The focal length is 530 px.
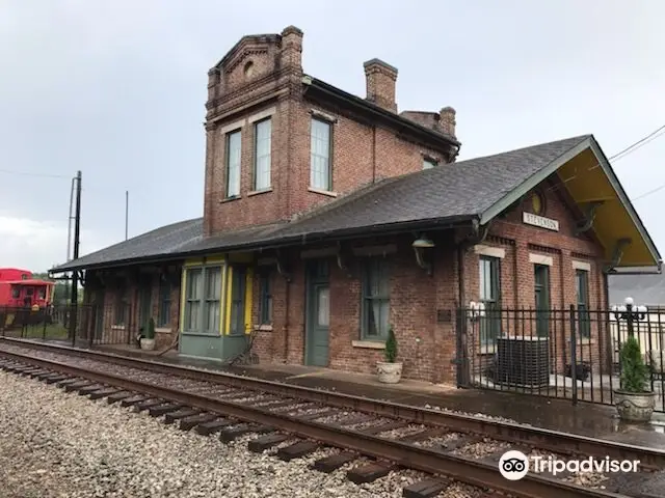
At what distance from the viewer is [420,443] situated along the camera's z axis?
6.11 metres

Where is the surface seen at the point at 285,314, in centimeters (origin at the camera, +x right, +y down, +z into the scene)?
(-124, 172, 1391)

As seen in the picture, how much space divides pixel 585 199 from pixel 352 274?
7.06 m

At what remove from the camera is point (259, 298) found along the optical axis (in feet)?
48.8

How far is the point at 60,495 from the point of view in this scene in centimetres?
474

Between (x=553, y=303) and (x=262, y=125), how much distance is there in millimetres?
9836

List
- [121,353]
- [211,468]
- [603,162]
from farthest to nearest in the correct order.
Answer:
[121,353] → [603,162] → [211,468]

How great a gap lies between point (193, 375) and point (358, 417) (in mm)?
5105

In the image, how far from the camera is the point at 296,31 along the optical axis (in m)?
15.6

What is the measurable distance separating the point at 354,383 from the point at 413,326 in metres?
1.74

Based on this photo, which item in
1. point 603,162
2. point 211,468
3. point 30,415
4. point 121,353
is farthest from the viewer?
point 121,353

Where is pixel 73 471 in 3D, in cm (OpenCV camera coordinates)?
(-264, 227, 543)

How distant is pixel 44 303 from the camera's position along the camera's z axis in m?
33.7

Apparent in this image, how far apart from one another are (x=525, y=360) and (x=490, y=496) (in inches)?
230

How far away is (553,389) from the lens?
408 inches

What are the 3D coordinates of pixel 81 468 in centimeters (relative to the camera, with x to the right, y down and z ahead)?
(-260, 227, 551)

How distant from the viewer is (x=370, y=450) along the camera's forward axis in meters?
5.73

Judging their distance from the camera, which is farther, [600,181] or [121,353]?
[121,353]

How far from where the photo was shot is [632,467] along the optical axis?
17.1ft

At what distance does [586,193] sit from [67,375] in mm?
13703

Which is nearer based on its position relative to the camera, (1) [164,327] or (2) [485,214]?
(2) [485,214]

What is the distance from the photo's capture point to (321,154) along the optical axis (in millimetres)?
16250

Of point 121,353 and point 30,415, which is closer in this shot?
point 30,415
